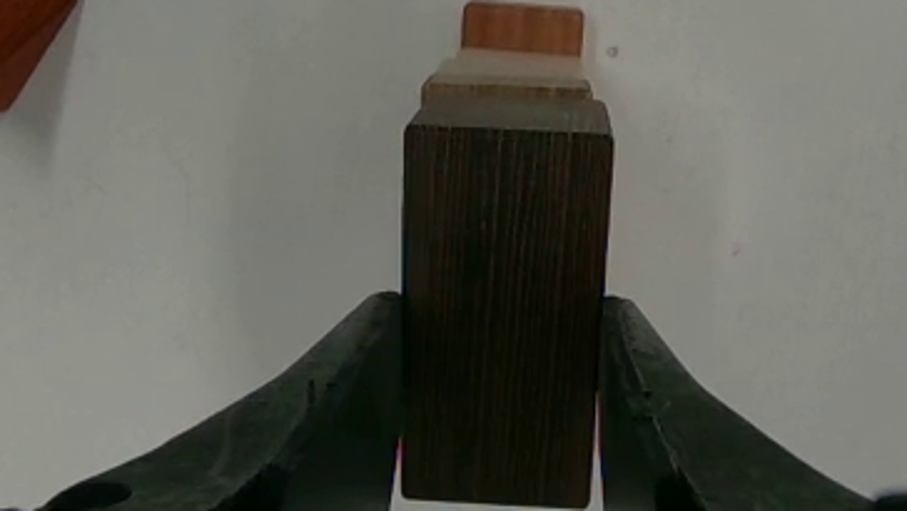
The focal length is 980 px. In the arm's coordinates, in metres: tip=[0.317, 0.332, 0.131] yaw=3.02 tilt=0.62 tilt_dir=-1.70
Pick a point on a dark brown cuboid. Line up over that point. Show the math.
Dark brown cuboid: at (509, 305)
Going straight down, the gripper lands at: (501, 318)
Offset right in the image ≈ 0.002 m
Offset up in the image ≈ 0.003 m
Image right, in the arm's axes = (cos(yaw), sin(yaw)) = (cos(3.02), sin(3.02)) = (-0.993, 0.121)
Image up, in the arm's axes = (-sin(yaw), cos(yaw)) = (-0.121, -0.993)
Move = offset right * image right + offset up * image up = 0.002 * (-0.993, 0.121) + 0.003 * (-0.121, -0.993) = (-0.002, -0.003) m
Target = tip + move = (0.317, 0.332) + (-0.002, -0.003) = (0.315, 0.329) m
Distance to move = sqrt((-0.002)^2 + (-0.003)^2) = 0.004 m
Already lined up (within 0.02 m)? 0.004 < 0.02, so yes
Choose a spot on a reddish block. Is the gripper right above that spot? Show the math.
Reddish block: at (522, 28)
Going straight down, the gripper lands at: (501, 318)
Offset right in the image ≈ 0.002 m
Offset up in the image ≈ 0.035 m
Image right, in the arm's axes = (cos(yaw), sin(yaw)) = (cos(3.02), sin(3.02)) = (-0.993, 0.121)
Image up, in the arm's axes = (-sin(yaw), cos(yaw)) = (-0.121, -0.993)
Move = offset right * image right + offset up * image up = 0.002 * (-0.993, 0.121) + 0.035 * (-0.121, -0.993) = (-0.006, -0.035) m
Target = tip + move = (0.317, 0.332) + (-0.006, -0.035) = (0.311, 0.297) m
Distance to move = sqrt((-0.006)^2 + (-0.035)^2) = 0.036 m
Lined up (within 0.02 m)? 0.036 >= 0.02, so no
